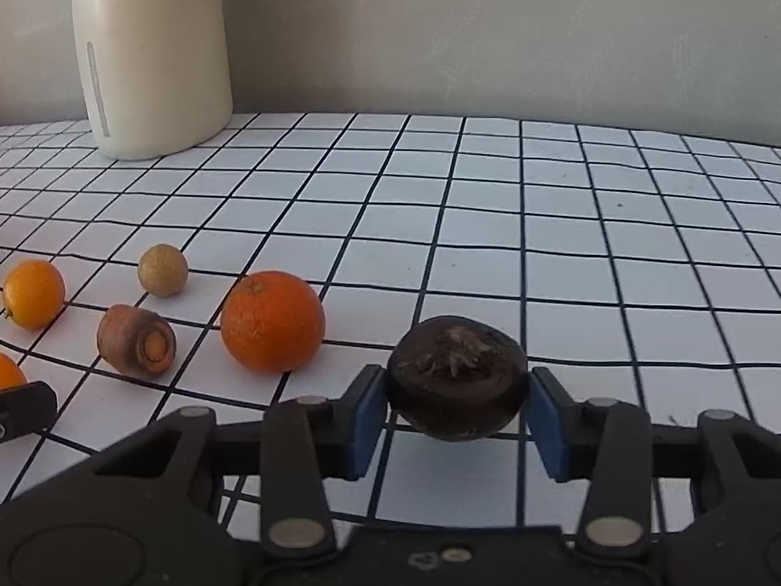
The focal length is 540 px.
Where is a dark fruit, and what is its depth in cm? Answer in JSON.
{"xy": [456, 381], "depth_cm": 13.7}
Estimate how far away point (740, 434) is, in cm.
7.9
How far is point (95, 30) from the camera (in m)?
0.324
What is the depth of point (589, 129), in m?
0.445
